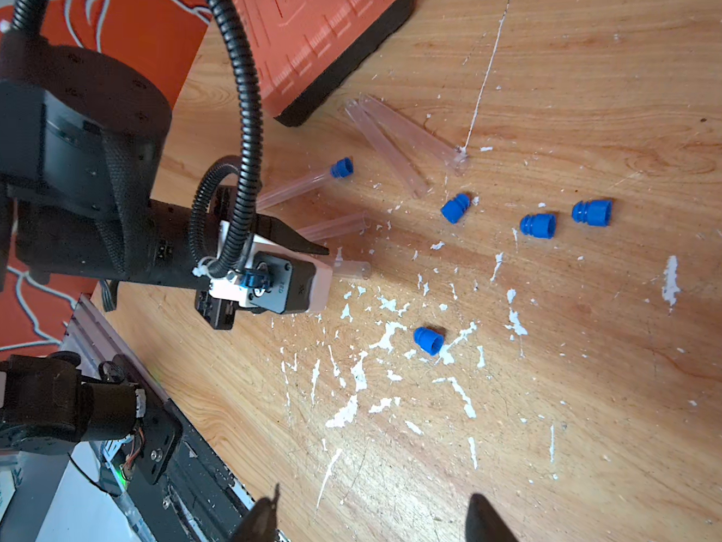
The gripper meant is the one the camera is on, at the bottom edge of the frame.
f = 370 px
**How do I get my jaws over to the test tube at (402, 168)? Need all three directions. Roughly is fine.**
1 inch right; 2 inches up; 12 inches forward.

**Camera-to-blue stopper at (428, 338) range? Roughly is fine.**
11 inches.

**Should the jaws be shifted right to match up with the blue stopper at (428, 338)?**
Yes.

